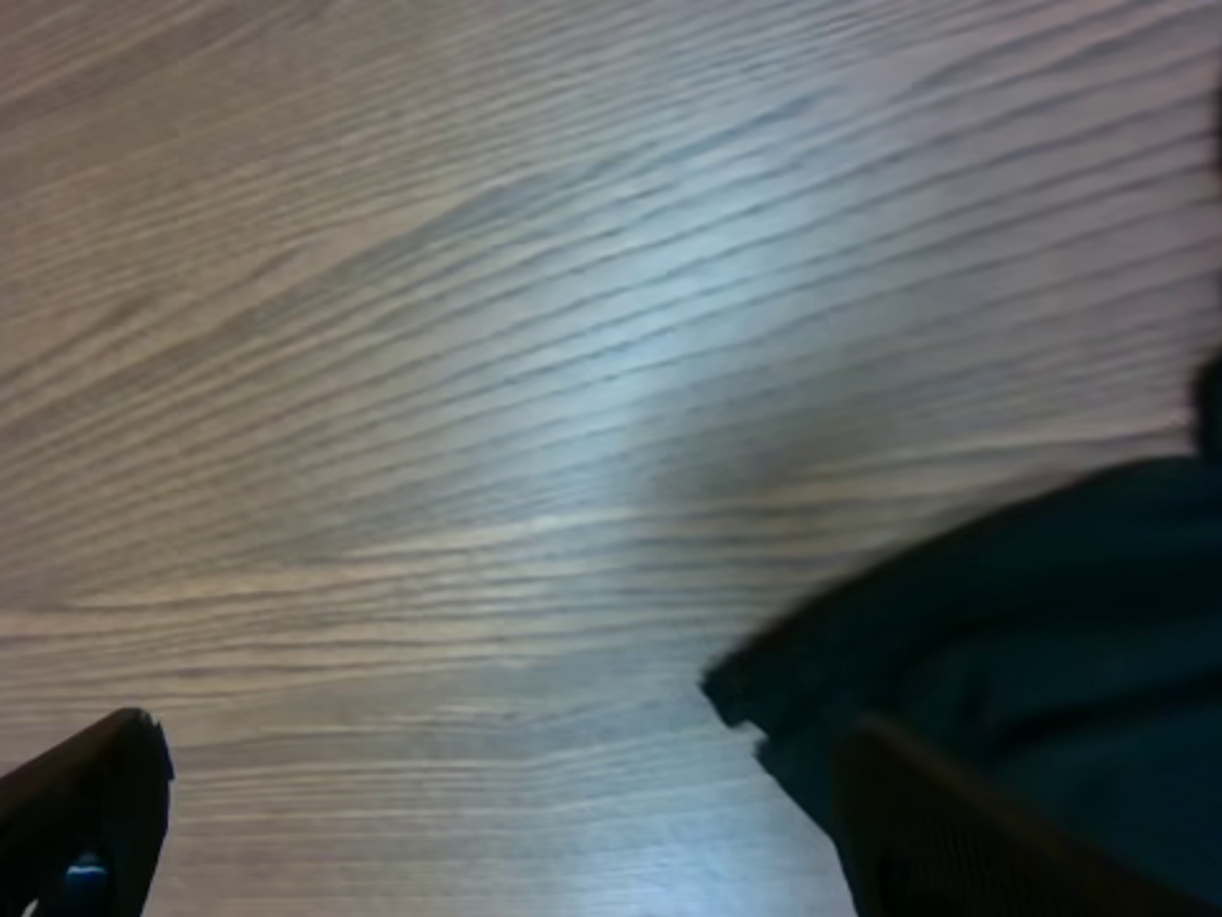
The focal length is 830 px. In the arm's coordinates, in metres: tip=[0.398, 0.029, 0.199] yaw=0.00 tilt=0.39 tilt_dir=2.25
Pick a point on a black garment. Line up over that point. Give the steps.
Black garment: at (1083, 640)
Where the gripper would land: (643, 481)
Gap right in the image: about 0.135 m
Gap up in the image: about -0.039 m
Image right, in the arm's axes = (cos(yaw), sin(yaw)) = (cos(0.00), sin(0.00)) = (1.000, 0.000)
Image up, in the arm's axes = (-sin(yaw), cos(yaw)) = (0.000, 1.000)
Move = gap right * image right + gap up * image up = 0.135 * (1.000, 0.000) + (-0.039) * (0.000, 1.000) = (0.135, -0.039) m
Target = tip + move = (0.398, 0.029) + (0.135, -0.039) = (0.533, -0.010) m
Distance to move = sqrt(0.135^2 + (-0.039)^2) = 0.141 m
Lined up before the move (within 0.02 m)? 0.141 >= 0.02, so no
